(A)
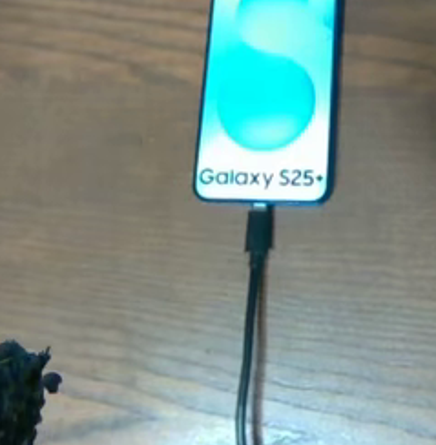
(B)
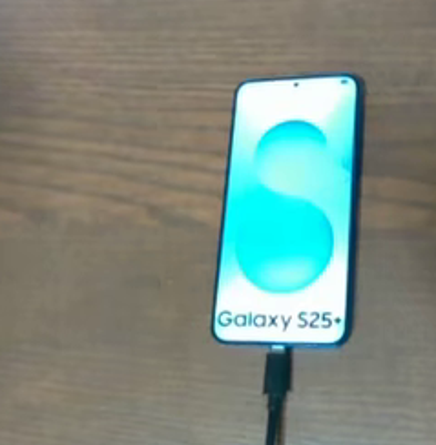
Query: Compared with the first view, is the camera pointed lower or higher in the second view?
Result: higher
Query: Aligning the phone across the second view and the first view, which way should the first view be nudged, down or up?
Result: down
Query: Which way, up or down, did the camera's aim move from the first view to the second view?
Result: up
